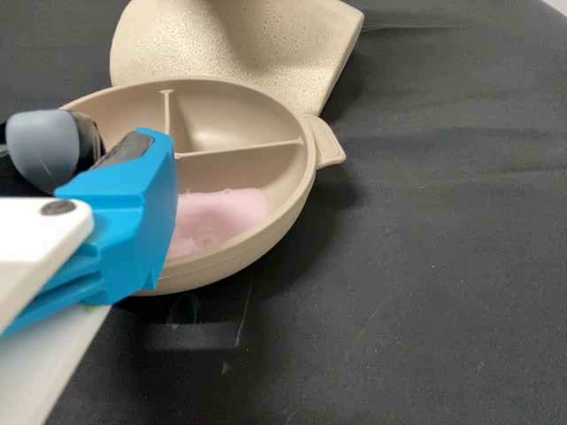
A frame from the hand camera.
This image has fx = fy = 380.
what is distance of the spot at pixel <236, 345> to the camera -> Looks like 190 mm.
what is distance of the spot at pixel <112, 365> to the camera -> Looks like 186 mm.
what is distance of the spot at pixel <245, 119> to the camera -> Looks like 274 mm.
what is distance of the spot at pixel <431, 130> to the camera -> Looks like 306 mm.
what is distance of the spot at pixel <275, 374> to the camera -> Looks like 180 mm.
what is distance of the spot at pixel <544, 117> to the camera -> Looks like 313 mm.
